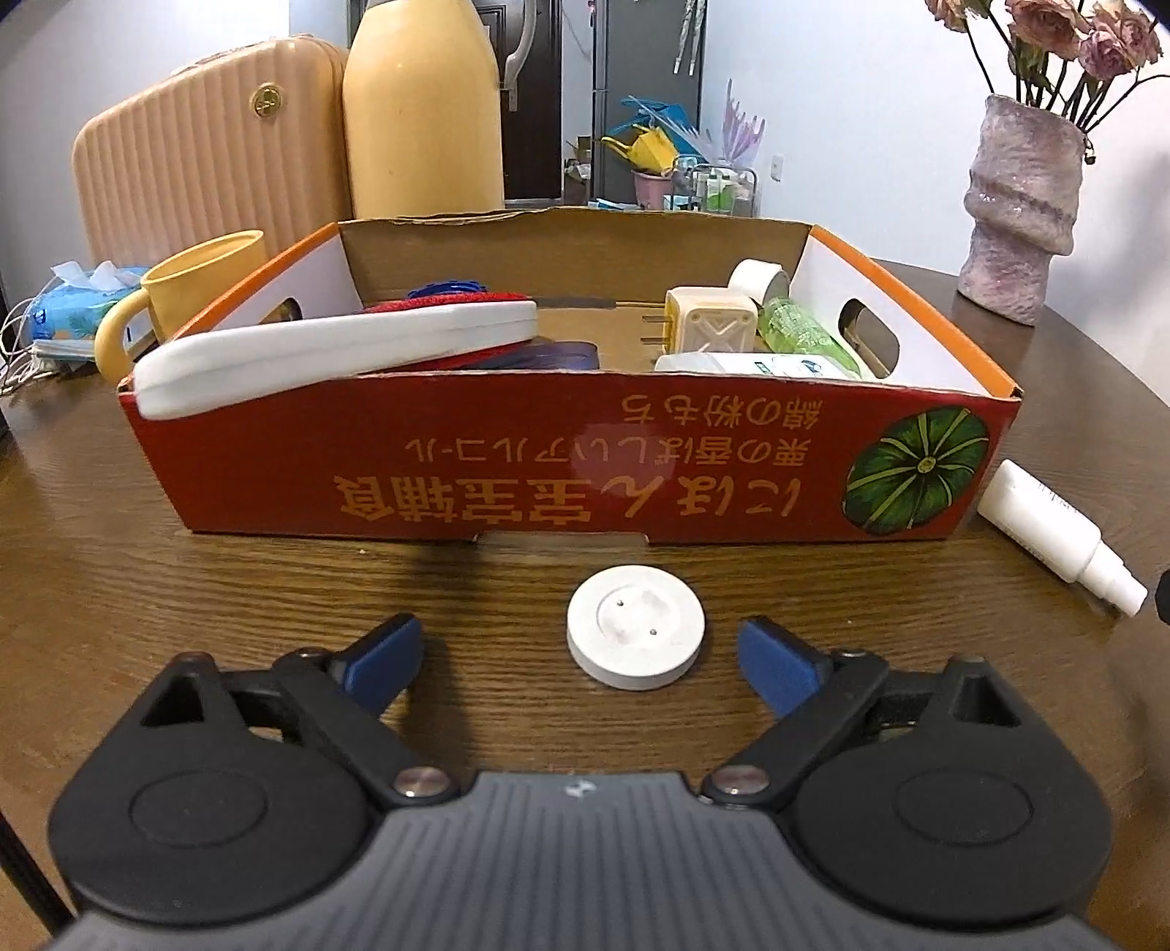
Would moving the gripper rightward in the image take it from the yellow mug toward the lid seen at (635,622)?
yes
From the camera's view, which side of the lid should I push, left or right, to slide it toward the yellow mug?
right
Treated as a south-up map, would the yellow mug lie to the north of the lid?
no
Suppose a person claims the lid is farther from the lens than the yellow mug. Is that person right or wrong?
wrong
